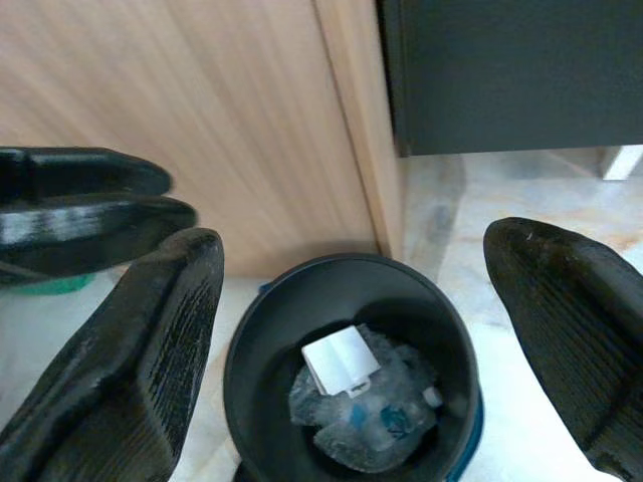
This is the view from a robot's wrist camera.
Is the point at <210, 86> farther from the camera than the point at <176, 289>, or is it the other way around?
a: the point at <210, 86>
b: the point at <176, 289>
a
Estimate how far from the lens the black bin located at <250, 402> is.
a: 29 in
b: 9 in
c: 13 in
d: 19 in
d
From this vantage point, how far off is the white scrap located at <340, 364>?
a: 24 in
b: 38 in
a
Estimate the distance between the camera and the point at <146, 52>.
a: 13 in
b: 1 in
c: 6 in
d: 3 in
a
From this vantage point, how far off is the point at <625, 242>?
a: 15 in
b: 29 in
b
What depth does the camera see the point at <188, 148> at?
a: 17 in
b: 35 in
a
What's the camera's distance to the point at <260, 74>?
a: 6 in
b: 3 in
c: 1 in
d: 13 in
d
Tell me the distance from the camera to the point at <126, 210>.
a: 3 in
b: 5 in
b
